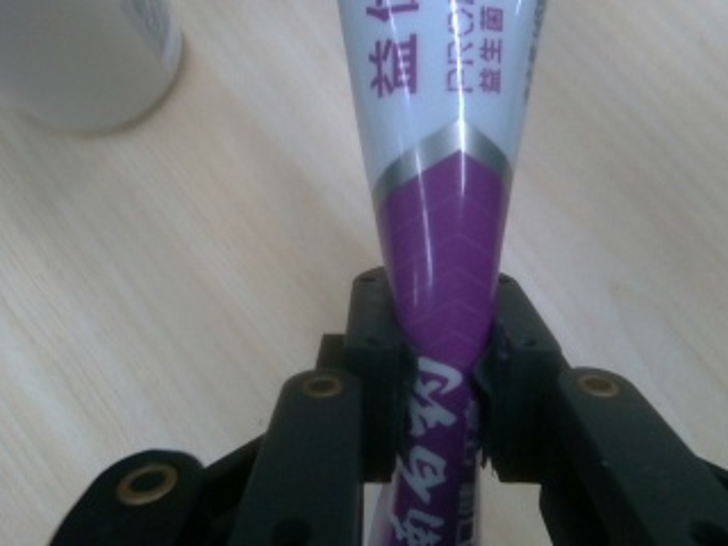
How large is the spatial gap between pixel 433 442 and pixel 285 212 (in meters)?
0.140

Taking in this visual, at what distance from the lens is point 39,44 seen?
0.147 meters

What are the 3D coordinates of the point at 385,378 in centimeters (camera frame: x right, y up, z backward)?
(0.3, -1.5, -7.2)

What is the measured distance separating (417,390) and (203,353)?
136 millimetres

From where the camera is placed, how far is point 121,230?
202 millimetres

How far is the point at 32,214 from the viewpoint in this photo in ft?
0.674

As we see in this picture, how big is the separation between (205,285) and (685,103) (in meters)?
0.206

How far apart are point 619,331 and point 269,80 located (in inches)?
6.77

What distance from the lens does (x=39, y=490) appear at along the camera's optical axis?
0.622 ft

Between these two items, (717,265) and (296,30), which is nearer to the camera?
(717,265)

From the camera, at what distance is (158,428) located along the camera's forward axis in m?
0.190

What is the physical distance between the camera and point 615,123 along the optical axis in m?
0.195

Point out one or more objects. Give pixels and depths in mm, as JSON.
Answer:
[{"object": "toothpaste tube", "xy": [449, 214], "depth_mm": 75}]

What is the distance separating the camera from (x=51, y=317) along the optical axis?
0.199 metres

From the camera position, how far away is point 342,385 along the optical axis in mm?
68

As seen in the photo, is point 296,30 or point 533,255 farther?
point 296,30

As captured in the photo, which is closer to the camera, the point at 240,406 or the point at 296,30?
the point at 240,406

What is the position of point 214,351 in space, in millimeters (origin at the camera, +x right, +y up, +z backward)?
(-57, -30, -192)
